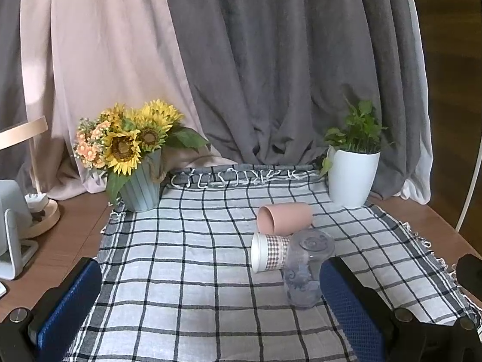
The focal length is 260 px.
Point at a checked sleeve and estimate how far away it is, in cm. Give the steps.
Location: (269, 252)
Endpoints: (267, 271), (271, 235)
Size in the image = √((271 - 267)² + (271 - 235)²) = 36 px
Actual size ≈ 6.3 cm
Depth = focal length · actual size / size in the image = 260 · 6.3 / 36 = 45.5 cm
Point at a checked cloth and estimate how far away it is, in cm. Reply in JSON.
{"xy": [196, 297], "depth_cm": 41.5}
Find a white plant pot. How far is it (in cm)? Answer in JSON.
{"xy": [353, 178], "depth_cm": 59.0}
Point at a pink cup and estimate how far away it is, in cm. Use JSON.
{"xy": [284, 217], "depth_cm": 52.1}
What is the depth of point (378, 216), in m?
0.57
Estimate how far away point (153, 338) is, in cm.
33.9
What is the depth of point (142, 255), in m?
0.52
